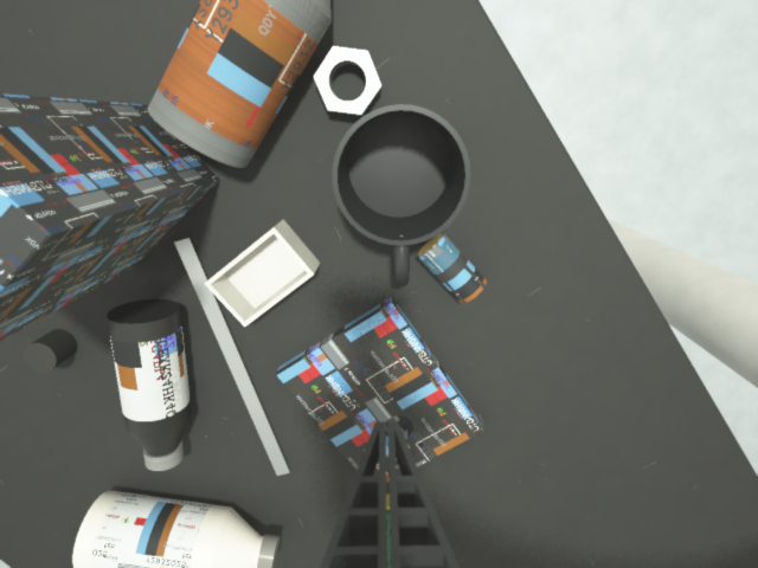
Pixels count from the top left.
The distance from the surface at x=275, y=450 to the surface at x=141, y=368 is 0.141m.
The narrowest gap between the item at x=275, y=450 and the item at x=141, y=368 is 0.015m.
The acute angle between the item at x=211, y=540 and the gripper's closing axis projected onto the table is 10°.
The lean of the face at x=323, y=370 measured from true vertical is 90°.
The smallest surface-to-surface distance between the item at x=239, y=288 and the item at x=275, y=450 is 0.009m.
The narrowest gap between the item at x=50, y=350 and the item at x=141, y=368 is 0.050m.
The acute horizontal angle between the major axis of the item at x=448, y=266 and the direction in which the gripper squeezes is 48°.
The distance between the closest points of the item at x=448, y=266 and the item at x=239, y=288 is 0.075m.
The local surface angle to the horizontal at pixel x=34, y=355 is 0°.
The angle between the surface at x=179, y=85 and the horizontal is 25°.
